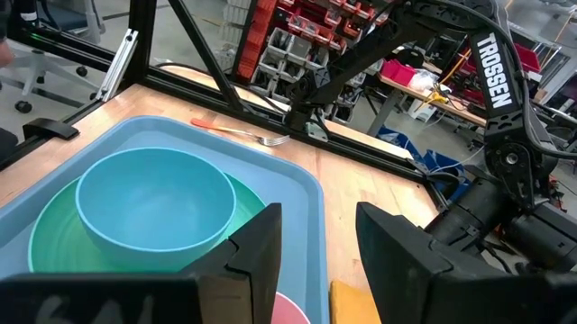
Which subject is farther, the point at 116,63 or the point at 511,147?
the point at 116,63

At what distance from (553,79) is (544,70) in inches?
7.01

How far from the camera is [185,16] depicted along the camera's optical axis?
1.800ft

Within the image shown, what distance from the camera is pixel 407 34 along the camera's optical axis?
44.8 centimetres

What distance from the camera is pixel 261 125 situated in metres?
0.661

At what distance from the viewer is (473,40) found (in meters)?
0.367

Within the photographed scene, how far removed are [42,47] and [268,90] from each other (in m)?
1.802

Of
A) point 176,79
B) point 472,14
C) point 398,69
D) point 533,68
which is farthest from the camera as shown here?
point 533,68

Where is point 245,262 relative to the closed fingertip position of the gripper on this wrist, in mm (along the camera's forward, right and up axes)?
(-47, -20, -2)

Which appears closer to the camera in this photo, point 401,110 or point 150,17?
point 150,17

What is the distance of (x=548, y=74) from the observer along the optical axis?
12.996 ft

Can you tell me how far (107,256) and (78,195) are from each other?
0.192 feet

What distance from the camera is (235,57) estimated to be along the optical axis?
252.9 cm

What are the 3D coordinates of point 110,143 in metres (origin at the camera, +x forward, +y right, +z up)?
(0.420, -0.261, 0.030)

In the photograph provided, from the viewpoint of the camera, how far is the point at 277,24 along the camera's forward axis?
88.64 inches

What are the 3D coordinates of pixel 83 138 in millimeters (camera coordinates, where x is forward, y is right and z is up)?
(434, -311, 39)

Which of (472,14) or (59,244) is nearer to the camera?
(59,244)

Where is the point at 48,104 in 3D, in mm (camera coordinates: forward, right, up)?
(1698, -1423, 348)

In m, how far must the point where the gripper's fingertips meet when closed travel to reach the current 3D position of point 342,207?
0.439

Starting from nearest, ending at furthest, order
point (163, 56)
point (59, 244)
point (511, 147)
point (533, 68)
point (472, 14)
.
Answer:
point (59, 244) < point (511, 147) < point (472, 14) < point (163, 56) < point (533, 68)

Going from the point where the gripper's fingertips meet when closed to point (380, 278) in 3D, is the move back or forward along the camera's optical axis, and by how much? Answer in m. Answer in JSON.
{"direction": "back", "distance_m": 0.026}

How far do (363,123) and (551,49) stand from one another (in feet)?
10.252

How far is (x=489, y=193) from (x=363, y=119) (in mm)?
3123

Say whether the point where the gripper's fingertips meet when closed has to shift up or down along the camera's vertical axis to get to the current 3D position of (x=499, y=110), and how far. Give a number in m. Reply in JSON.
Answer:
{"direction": "up", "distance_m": 0.083}

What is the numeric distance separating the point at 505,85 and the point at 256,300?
403mm

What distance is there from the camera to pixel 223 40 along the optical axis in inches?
105.59

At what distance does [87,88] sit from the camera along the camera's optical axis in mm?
1960
